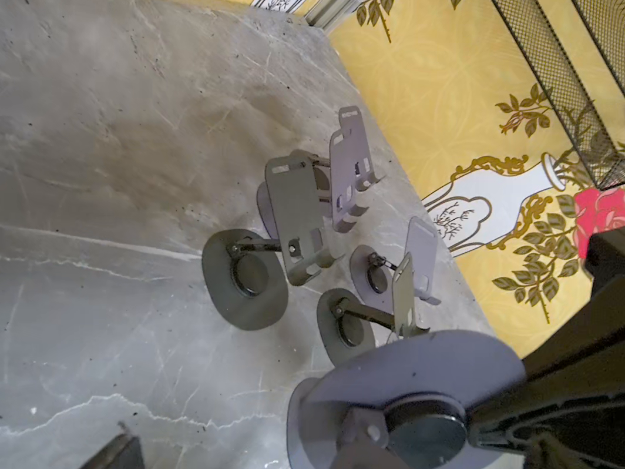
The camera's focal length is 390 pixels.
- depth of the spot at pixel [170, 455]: 0.233 m
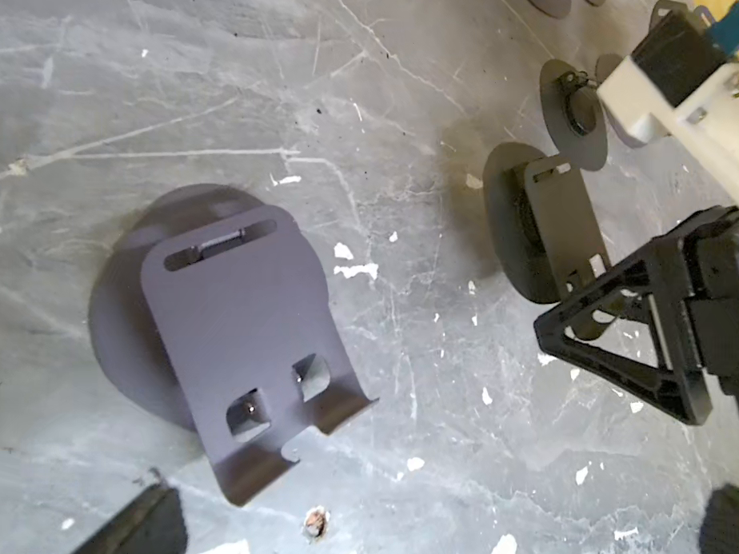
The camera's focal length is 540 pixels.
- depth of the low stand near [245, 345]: 0.195 m
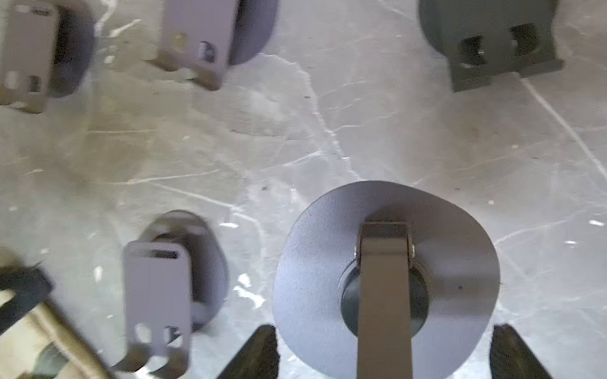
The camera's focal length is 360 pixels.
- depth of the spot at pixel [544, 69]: 0.167 m
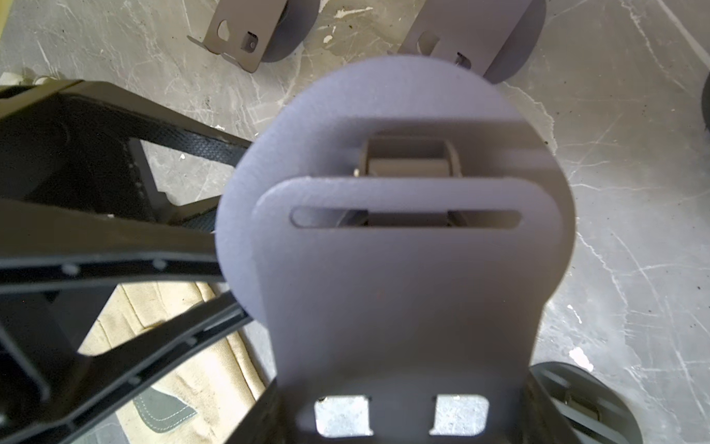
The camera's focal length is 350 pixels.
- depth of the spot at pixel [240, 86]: 0.295 m
